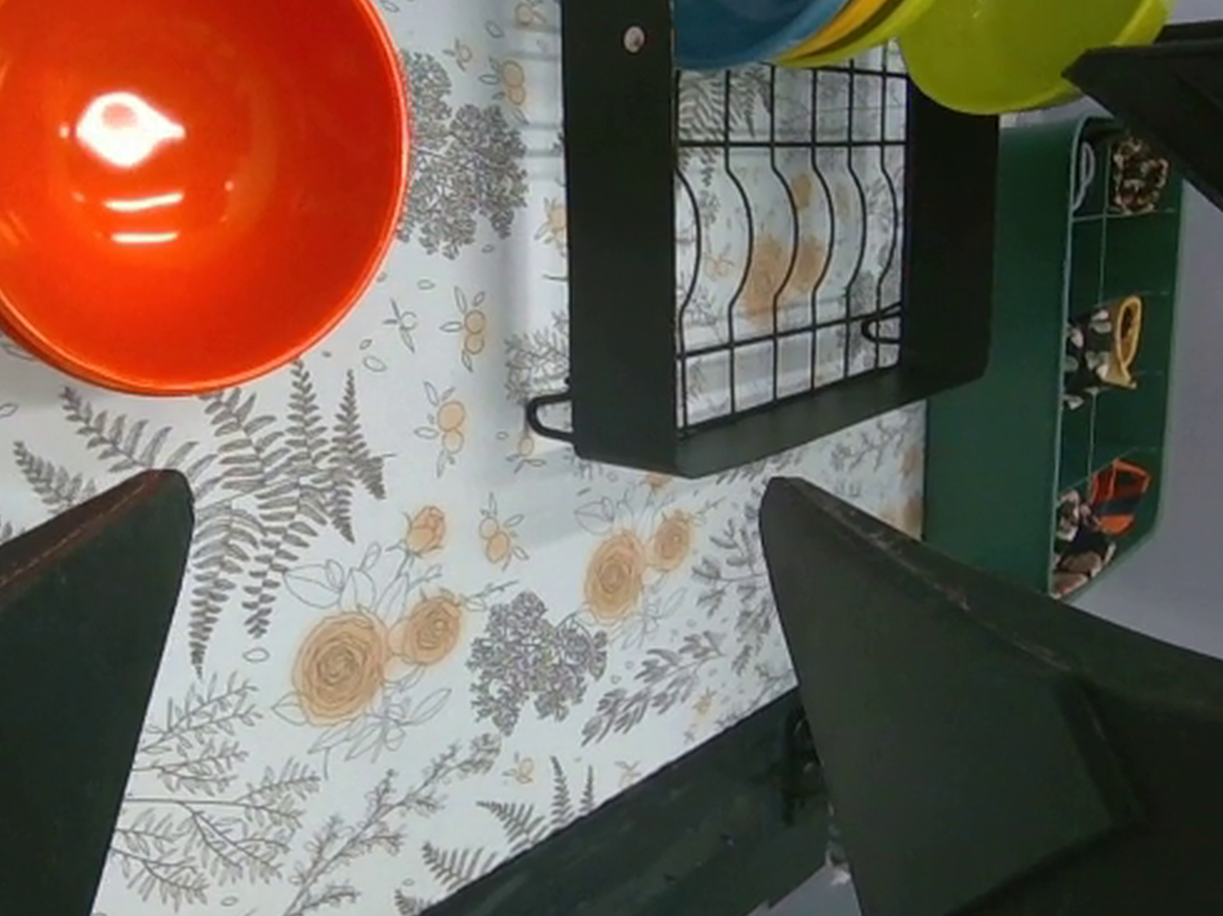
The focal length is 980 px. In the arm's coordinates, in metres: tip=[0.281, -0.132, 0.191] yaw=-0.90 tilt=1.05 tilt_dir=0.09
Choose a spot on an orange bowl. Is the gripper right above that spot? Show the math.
Orange bowl: at (170, 98)
Where the gripper would land: (60, 407)
Error right in the picture ≈ 0.012 m
Error up in the picture ≈ 0.081 m
Picture right, in the arm's axes = (cos(yaw), sin(yaw)) = (cos(-0.90), sin(-0.90)) = (0.622, -0.783)
Picture up, in the arm's axes = (-sin(yaw), cos(yaw)) = (0.783, 0.622)
Move = error right * picture right + error up * picture up = 0.012 * (0.622, -0.783) + 0.081 * (0.783, 0.622) = (0.071, 0.041) m
Target = tip + move = (0.281, -0.132) + (0.071, 0.041) = (0.352, -0.091) m
Length of the move = sqrt(0.071^2 + 0.041^2) = 0.082 m
Lined up (within 0.02 m)? 0.082 >= 0.02, so no
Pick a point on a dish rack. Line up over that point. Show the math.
Dish rack: at (782, 230)
Where the gripper would land: (60, 407)
Error right in the picture ≈ 0.360 m
Error up in the picture ≈ 0.071 m
Picture right, in the arm's axes = (cos(yaw), sin(yaw)) = (cos(-0.90), sin(-0.90)) = (0.622, -0.783)
Picture up, in the arm's axes = (-sin(yaw), cos(yaw)) = (0.783, 0.622)
Move = error right * picture right + error up * picture up = 0.360 * (0.622, -0.783) + 0.071 * (0.783, 0.622) = (0.280, -0.238) m
Target = tip + move = (0.281, -0.132) + (0.280, -0.238) = (0.561, -0.370) m
Length of the move = sqrt(0.280^2 + (-0.238)^2) = 0.367 m
Lined up to begin with (within 0.02 m)? 0.367 >= 0.02, so no
